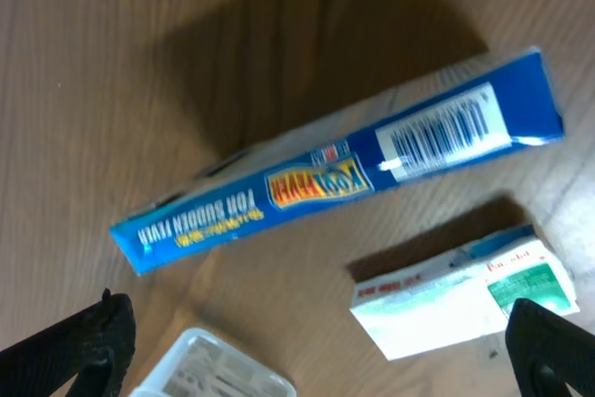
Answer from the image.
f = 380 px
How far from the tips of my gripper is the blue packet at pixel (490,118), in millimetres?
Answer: 72
